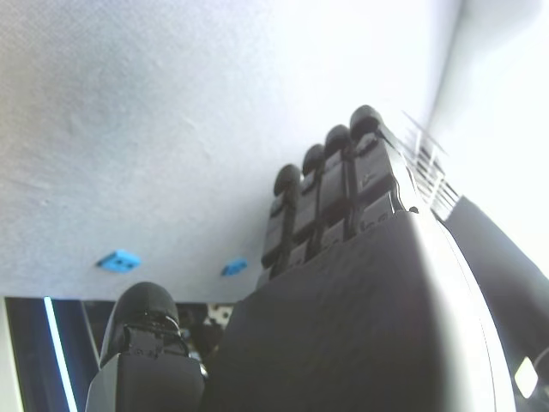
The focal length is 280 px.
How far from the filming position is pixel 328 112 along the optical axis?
345mm

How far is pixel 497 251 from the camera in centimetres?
55.9

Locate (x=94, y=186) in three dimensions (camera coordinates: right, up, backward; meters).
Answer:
(-0.176, 0.029, -0.249)

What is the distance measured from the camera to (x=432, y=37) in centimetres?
34.6

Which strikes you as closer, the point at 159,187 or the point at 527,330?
the point at 159,187

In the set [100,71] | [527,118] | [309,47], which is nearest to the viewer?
[100,71]

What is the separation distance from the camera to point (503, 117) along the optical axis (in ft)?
1.31

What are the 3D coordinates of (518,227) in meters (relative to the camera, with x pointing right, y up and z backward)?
(0.409, -0.014, -0.508)

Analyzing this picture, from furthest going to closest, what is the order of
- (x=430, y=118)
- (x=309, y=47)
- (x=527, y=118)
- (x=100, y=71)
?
(x=430, y=118), (x=527, y=118), (x=309, y=47), (x=100, y=71)

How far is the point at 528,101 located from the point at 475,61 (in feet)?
0.28

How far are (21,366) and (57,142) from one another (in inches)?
18.82

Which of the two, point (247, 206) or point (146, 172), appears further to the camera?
point (247, 206)

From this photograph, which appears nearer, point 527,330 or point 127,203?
point 127,203

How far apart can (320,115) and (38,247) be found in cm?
32.4

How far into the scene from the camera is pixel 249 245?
53.8 cm

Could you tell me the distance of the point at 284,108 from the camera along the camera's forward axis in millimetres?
299

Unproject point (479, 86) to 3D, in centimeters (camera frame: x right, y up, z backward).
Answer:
(26.4, 18.8, -39.5)

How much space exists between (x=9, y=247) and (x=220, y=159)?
20.7 cm

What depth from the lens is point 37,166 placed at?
0.21 meters

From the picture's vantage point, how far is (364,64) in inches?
12.41

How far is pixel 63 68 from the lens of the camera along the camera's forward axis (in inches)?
6.62

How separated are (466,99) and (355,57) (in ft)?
0.78

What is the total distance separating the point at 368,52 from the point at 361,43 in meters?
0.02
